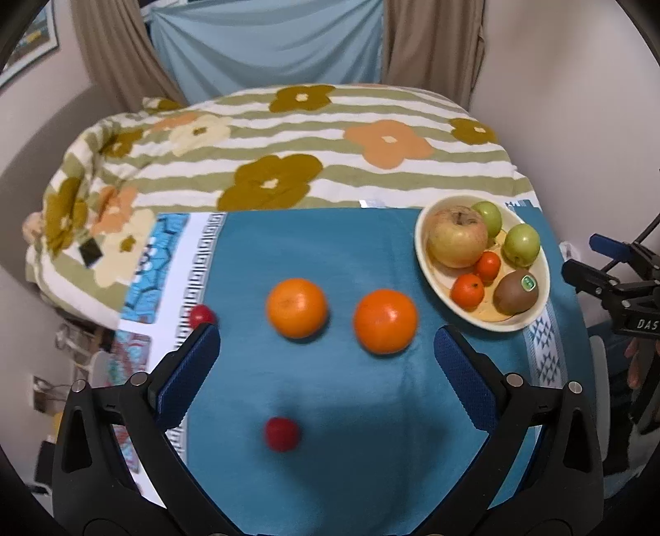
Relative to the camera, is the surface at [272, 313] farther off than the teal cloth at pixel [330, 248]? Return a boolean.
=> false
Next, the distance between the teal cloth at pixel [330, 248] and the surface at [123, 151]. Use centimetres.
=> 106.8 cm
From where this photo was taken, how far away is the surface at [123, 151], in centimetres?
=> 75.2 cm
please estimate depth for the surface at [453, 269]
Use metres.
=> 0.281 m
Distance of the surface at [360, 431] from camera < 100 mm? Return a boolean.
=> false
